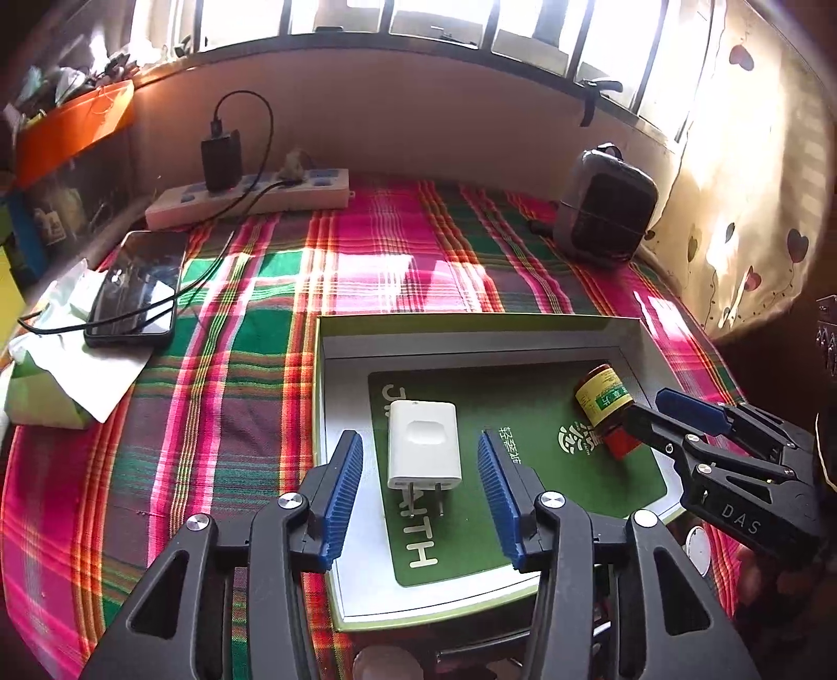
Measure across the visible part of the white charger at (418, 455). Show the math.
Real size ≈ 3.3 cm
Edges: (387, 455), (460, 455)
Apparent size = 460 - 387 = 73 px
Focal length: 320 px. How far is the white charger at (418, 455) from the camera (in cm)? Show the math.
Depth = focal length · real size / apparent size = 320 · 3.3 / 73 = 14.5 cm
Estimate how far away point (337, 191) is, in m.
0.31
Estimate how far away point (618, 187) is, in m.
0.27
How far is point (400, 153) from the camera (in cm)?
39.6
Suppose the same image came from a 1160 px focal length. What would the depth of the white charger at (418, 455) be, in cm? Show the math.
Depth = focal length · real size / apparent size = 1160 · 3.3 / 73 = 52.4 cm
